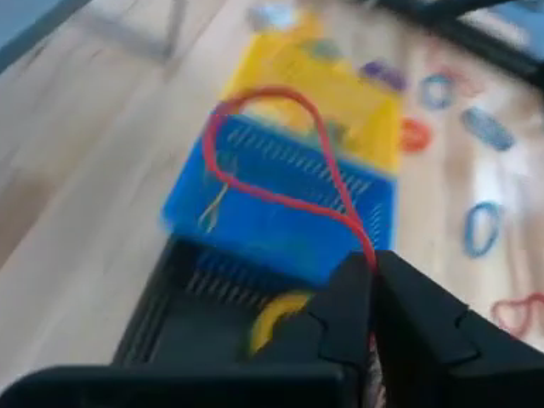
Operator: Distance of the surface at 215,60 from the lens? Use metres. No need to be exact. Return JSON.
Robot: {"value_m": 0.46}
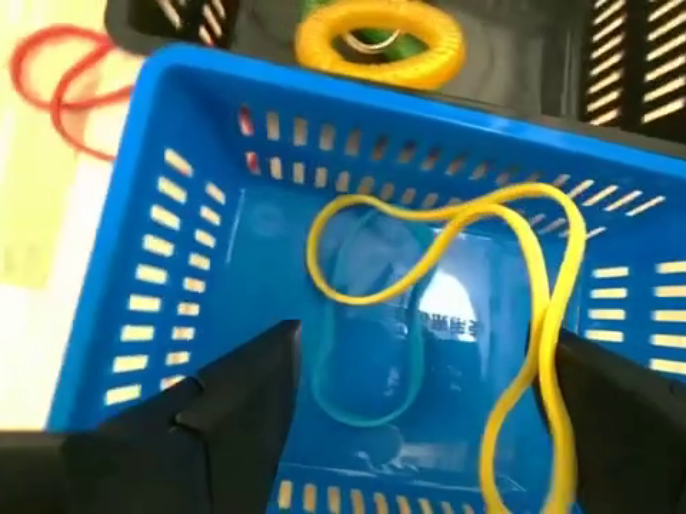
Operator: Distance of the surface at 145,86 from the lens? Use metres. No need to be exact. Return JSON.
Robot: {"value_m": 0.10}
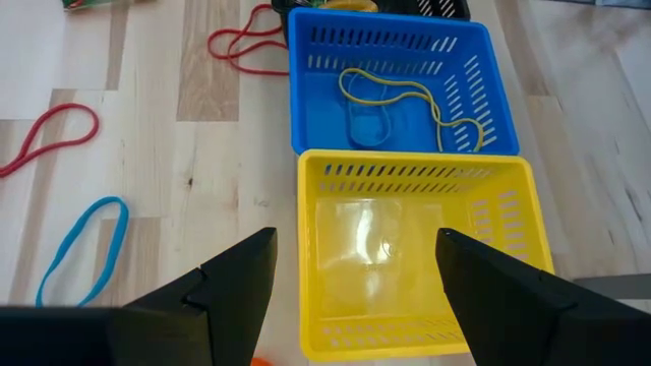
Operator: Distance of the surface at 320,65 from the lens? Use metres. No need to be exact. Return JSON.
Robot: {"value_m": 0.27}
